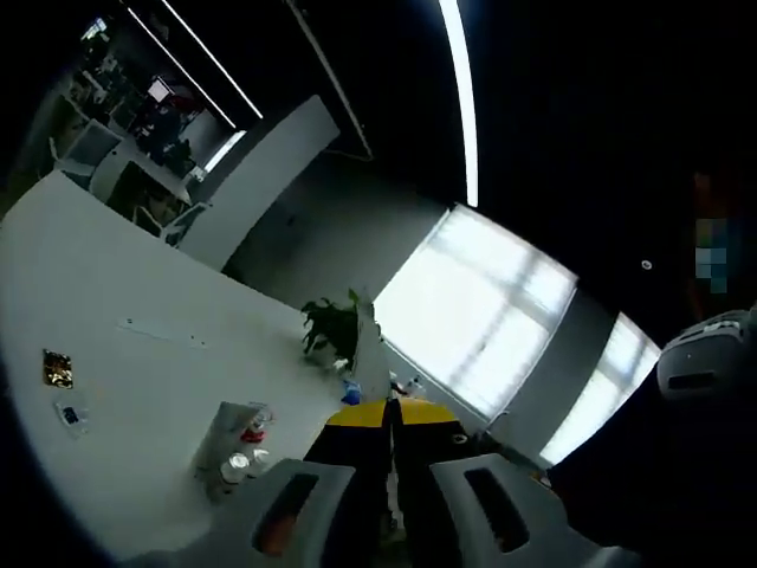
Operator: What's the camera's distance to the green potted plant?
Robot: 103.7 cm
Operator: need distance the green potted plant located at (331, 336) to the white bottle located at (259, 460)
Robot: 80.3 cm
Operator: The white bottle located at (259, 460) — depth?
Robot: 23.6 cm
